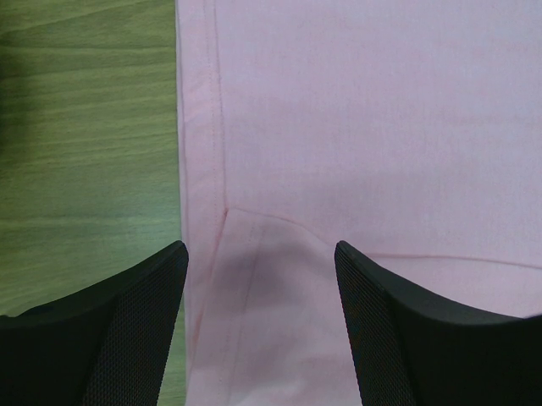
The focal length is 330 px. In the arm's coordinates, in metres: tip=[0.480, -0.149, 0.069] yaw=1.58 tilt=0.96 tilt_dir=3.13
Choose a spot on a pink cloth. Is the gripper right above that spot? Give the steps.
Pink cloth: at (375, 124)
Going straight down, the gripper lands at: (259, 245)
Offset right in the picture ≈ 0.071 m
Offset up in the picture ≈ 0.073 m
Picture right, in the arm's axes = (cos(yaw), sin(yaw)) = (cos(1.58), sin(1.58)) = (-0.009, 1.000)
Picture up, in the arm's axes = (-sin(yaw), cos(yaw)) = (-1.000, -0.009)
Move = offset right × picture right + offset up × picture up = 0.071 × (-0.009, 1.000) + 0.073 × (-1.000, -0.009) = (-0.074, 0.070) m
Target = tip + move = (0.480, -0.149) + (-0.074, 0.070) = (0.406, -0.079) m
Length of the move = √((-0.074)² + 0.070²) = 0.102 m
Lined up (within 0.02 m)? 0.102 ≥ 0.02, so no
